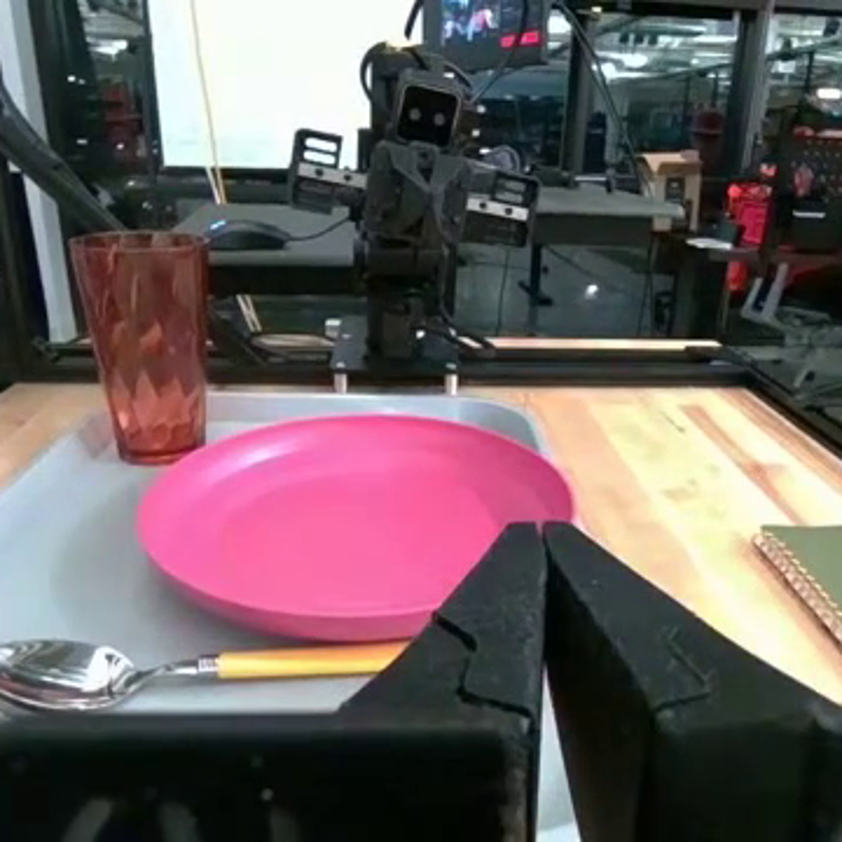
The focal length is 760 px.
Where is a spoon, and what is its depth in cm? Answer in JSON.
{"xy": [157, 670], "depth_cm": 35.5}
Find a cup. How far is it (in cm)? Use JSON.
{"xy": [146, 344], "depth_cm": 53.2}
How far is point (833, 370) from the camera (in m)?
3.372
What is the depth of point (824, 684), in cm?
37.7
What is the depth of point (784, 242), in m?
2.303
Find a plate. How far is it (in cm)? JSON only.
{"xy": [356, 520], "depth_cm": 49.1}
